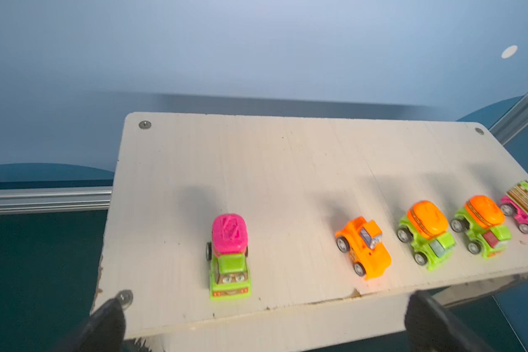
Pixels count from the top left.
In image coordinates where x increases rightward, what sign, negative or positive, does the horizontal displacement from the orange vehicle near x=359, y=236 to the pink-and-green toy vehicle near x=524, y=204 have?
(A) negative (B) positive
B
Looking at this photo's reflection in a mirror, which side of the picture is the pink-and-green toy vehicle near x=524, y=204 on, left or right?
(A) right (B) left
B
Moving the orange vehicle near x=359, y=236 the least distance sideways to touch a side border, which border, left or right, would it touch?
(A) right (B) left
A
